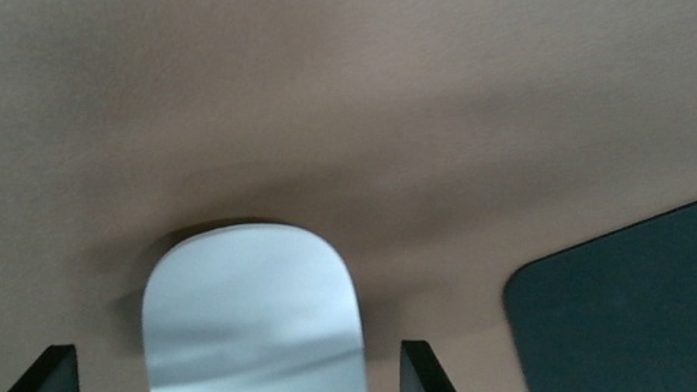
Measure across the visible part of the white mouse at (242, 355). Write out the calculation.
Real span ~ 5.9 cm
Edge pixels: (146, 362), (363, 347)
Span in the image = sqrt((363 - 146)**2 + (362 - 347)**2) = 218 px
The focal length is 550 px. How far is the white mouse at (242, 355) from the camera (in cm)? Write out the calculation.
Depth = focal length * real span / span in the image = 550 * 5.9 / 218 = 14.9 cm
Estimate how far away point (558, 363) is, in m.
0.181
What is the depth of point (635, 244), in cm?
16.6
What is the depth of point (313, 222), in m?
0.155
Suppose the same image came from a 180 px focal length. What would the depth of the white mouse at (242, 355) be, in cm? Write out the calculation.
Depth = focal length * real span / span in the image = 180 * 5.9 / 218 = 4.9 cm
